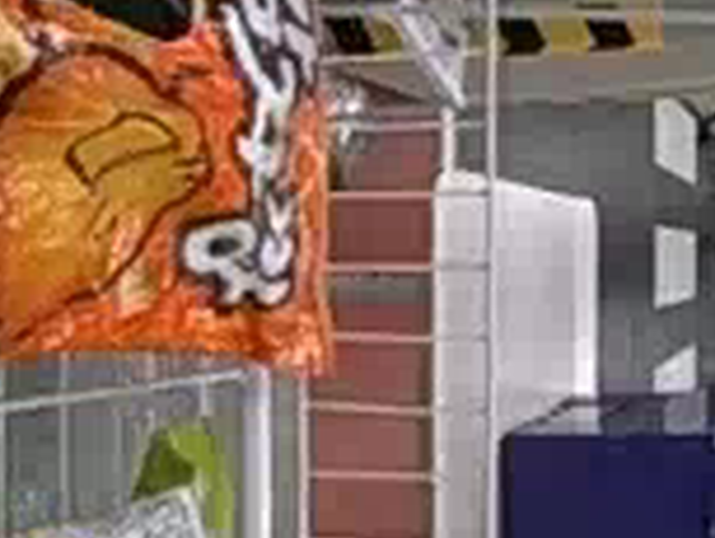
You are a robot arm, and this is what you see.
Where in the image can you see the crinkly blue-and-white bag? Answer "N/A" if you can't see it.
N/A
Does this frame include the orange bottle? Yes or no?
no
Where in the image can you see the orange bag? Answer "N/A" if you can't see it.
(30, 142)
